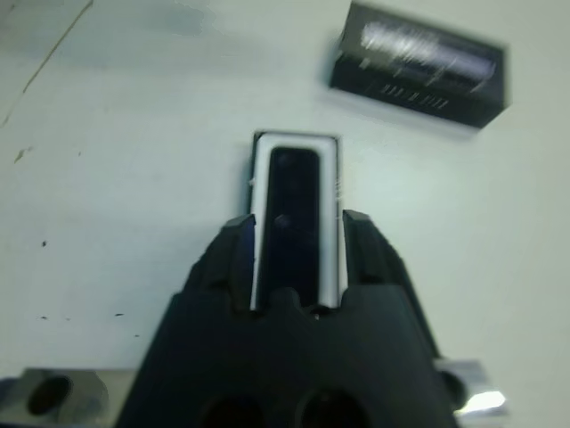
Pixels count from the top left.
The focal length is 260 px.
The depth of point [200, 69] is 174 mm.
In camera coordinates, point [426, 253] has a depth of 154 mm.
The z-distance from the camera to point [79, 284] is 133 mm.
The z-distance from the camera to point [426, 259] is 153 mm.
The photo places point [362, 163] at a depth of 166 mm.
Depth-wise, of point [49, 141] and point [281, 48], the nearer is point [49, 141].
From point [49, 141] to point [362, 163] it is 188 mm.
